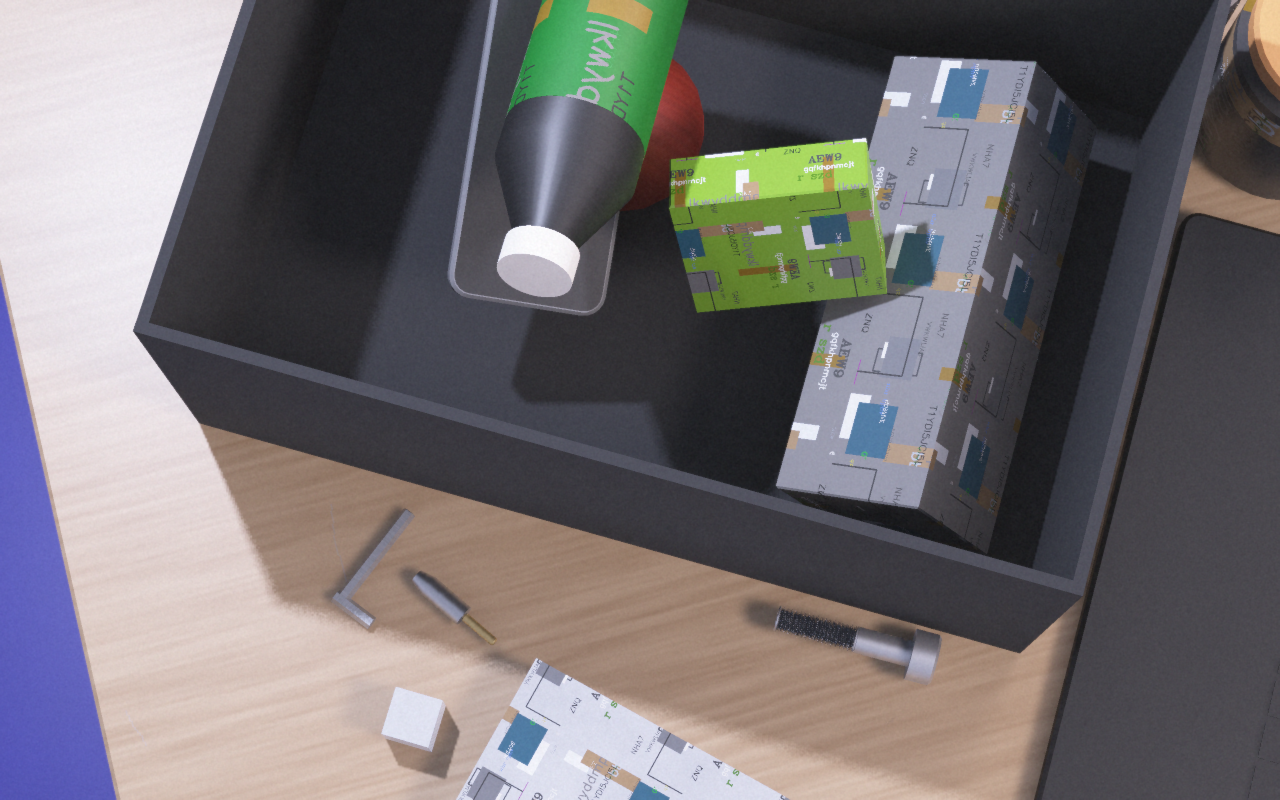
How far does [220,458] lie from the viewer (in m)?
1.227

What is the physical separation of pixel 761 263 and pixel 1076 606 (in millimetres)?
217

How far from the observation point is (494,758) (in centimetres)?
117.6

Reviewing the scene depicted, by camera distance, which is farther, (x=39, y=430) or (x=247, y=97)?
(x=39, y=430)

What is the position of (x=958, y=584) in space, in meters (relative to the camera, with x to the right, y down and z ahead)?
(0.127, 0.073, 1.092)

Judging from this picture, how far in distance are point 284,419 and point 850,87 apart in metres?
0.309

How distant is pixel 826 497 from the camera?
3.788 feet

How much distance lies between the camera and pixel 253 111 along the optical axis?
114.5 cm

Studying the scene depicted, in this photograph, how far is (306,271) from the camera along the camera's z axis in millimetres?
1244

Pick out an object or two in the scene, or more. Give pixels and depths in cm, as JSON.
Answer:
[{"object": "box", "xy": [949, 305], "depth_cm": 114.9}]

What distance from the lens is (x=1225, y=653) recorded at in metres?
1.199

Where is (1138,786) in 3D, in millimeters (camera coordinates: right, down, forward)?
(216, 167, 1186)

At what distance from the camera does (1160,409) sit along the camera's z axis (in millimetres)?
1222

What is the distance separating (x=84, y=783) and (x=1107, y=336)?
0.957 metres

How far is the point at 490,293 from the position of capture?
1163 mm

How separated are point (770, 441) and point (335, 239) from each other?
21.8 cm

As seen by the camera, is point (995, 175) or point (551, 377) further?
point (551, 377)
